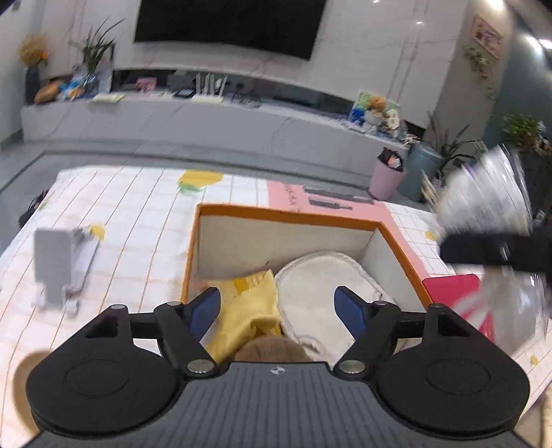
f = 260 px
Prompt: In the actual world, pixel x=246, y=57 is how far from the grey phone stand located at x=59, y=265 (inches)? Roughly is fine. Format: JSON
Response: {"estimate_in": 68}

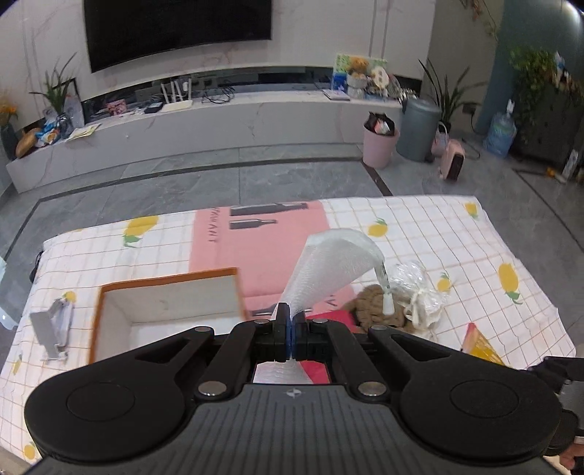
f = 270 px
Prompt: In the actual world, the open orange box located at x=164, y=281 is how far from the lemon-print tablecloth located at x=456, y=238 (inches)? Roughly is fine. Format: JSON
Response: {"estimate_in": 24}

